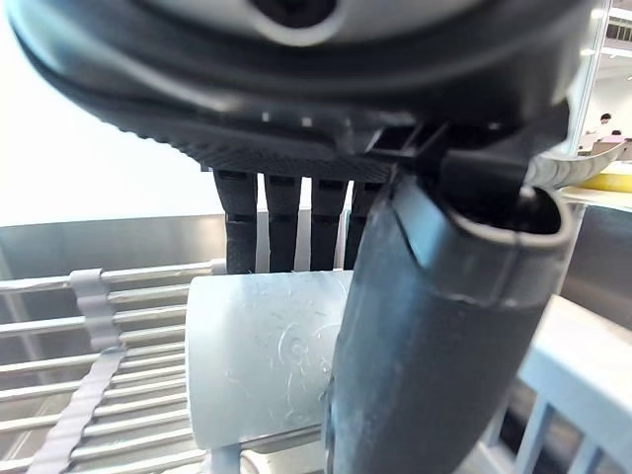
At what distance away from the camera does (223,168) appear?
83 millimetres

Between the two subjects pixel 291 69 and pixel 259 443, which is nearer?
pixel 291 69

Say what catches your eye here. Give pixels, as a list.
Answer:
- pale frosted cup [266, 355]

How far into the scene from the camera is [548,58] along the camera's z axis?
4.2 cm

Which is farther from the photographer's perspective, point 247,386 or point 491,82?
point 247,386

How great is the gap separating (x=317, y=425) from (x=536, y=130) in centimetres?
8.2

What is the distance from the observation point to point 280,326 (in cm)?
8.6

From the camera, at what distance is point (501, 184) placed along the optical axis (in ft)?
0.165

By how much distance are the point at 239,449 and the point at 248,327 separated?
0.038 meters

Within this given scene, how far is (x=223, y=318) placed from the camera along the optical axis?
0.084 metres

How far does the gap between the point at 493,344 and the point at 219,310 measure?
0.223 ft

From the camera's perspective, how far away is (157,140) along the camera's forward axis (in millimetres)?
62

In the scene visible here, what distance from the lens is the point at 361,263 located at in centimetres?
6.2

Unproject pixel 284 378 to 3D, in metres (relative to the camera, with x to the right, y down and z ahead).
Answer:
(-0.012, 0.035, 0.081)

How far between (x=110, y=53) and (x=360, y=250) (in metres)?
0.054

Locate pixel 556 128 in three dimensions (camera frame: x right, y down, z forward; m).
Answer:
(0.038, -0.020, 0.050)

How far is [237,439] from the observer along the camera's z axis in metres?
0.077
